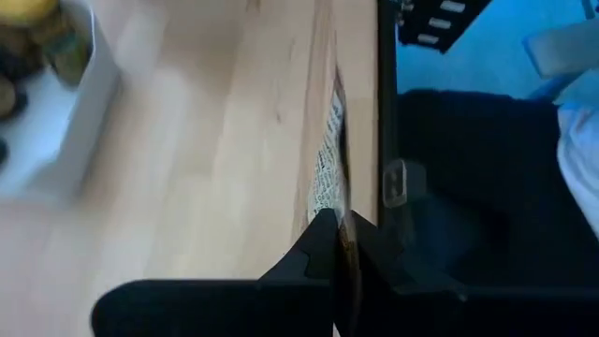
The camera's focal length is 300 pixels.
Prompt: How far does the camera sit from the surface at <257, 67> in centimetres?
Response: 39.0 cm

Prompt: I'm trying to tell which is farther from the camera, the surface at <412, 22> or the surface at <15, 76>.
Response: the surface at <412, 22>

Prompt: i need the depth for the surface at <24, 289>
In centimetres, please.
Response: 27.5 cm

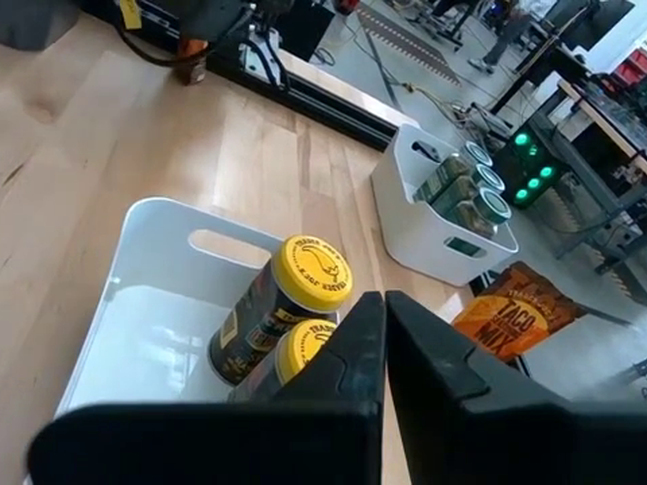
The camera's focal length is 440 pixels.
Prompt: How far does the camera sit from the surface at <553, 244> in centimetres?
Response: 333.4 cm

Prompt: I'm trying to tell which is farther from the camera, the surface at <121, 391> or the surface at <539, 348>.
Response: the surface at <539, 348>

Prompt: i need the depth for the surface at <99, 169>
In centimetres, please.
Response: 36.6 cm

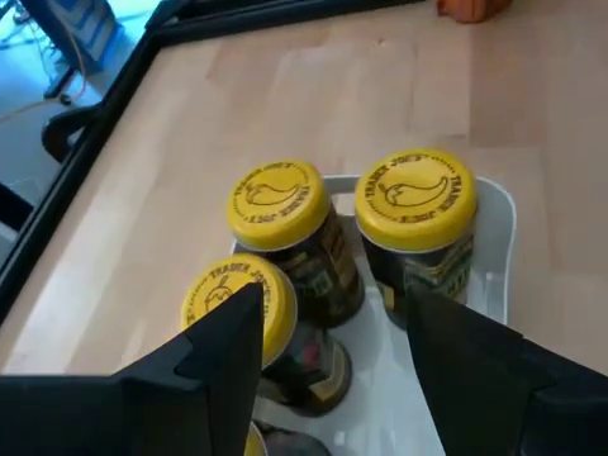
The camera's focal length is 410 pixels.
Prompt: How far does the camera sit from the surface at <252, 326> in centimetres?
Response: 8.6 cm

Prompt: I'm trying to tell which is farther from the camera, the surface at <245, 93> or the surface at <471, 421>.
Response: the surface at <245, 93>

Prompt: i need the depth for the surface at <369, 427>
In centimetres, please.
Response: 22.4 cm

